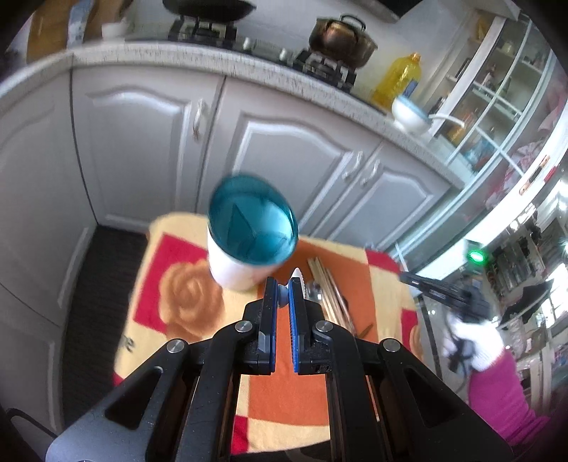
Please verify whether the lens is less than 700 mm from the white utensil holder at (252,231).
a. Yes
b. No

a

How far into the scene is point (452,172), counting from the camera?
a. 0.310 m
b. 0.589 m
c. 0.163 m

b

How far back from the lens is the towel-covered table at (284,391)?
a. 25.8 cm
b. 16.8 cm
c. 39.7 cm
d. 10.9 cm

a

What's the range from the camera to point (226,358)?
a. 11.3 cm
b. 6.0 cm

b

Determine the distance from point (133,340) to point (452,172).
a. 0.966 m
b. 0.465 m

a

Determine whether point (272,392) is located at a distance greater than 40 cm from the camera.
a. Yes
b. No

b

